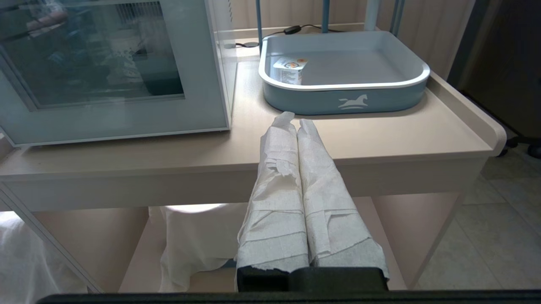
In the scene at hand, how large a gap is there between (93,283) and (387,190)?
74.5cm

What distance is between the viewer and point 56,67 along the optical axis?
1.384 ft

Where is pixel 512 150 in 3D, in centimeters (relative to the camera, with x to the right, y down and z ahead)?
(150.4, -1.8, 169.1)

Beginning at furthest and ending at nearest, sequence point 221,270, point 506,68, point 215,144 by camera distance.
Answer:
point 506,68
point 221,270
point 215,144

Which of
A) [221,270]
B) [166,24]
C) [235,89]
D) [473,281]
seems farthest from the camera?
[473,281]

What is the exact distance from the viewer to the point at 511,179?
5.038 feet

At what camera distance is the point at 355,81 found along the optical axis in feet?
2.135

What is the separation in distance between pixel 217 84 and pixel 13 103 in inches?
12.74

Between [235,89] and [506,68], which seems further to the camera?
[506,68]

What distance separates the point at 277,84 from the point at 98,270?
66.5 cm

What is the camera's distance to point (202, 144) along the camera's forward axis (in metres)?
0.481

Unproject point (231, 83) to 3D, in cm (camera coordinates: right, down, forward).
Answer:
(-8.0, -13.8, 54.6)

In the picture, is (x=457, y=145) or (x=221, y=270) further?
(x=221, y=270)

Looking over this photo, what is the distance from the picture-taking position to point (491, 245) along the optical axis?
1.261 metres

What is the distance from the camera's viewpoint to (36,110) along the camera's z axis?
446 millimetres

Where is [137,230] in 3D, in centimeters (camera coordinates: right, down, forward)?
(-44.2, 25.6, 90.1)

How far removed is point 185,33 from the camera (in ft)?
1.262

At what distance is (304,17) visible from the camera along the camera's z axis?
100.2 cm

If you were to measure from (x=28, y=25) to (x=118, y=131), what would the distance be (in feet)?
0.612

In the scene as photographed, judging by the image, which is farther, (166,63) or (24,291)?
(24,291)

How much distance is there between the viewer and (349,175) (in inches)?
18.26

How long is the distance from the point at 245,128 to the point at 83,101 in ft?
0.899

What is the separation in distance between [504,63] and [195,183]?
91.00 inches
